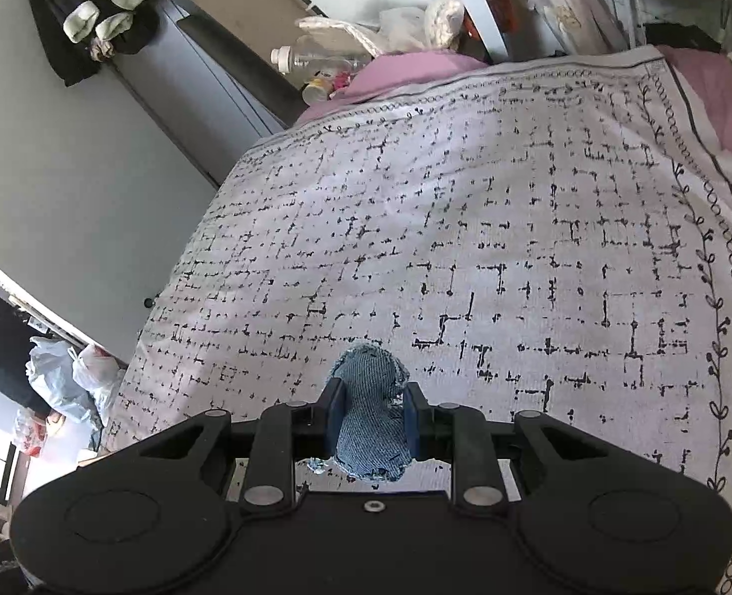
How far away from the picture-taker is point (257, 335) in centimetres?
37.8

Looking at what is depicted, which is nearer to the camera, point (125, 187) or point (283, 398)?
point (283, 398)

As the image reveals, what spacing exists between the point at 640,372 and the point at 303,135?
0.579m

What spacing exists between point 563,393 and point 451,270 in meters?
0.133

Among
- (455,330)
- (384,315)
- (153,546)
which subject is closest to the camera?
(153,546)

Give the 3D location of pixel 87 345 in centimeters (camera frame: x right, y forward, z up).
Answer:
(-115.2, 122.3, -19.6)

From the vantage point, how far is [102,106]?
43.88 inches

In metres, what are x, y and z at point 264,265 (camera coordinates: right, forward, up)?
(-0.126, 0.452, 0.040)

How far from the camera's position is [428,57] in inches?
22.43

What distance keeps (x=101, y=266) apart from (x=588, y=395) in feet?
5.113

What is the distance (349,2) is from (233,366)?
1.009 metres

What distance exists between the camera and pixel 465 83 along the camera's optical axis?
0.449m

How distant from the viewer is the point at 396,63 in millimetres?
594

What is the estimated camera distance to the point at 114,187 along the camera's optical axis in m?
1.230

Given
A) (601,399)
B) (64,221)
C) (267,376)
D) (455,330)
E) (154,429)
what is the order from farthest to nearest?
(64,221), (154,429), (267,376), (455,330), (601,399)

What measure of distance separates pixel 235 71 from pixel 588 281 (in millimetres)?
805

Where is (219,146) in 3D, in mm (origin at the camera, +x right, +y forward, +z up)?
(-637, 1443, 655)

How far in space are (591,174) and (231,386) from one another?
0.406 m

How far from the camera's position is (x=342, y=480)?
0.233 meters

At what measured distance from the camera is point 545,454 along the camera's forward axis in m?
0.066

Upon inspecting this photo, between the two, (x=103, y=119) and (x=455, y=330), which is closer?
(x=455, y=330)

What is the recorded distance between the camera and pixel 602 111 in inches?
12.17

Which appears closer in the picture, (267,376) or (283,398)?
(283,398)
